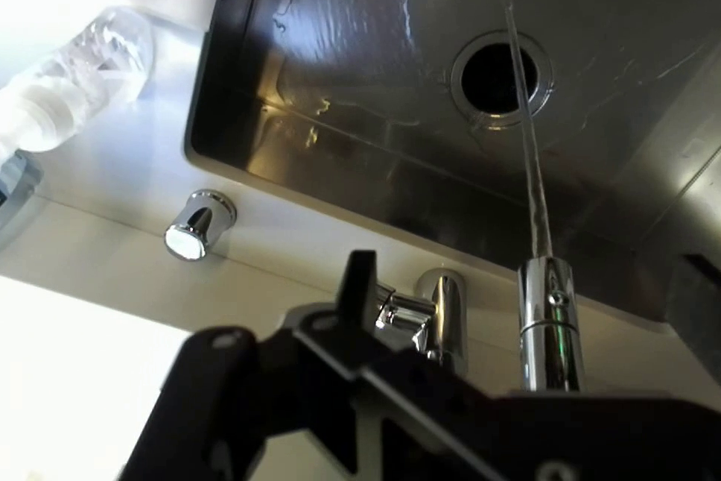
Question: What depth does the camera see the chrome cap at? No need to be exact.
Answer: Looks like 19in.

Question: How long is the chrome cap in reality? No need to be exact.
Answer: around 3in

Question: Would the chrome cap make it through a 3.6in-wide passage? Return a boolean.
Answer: True

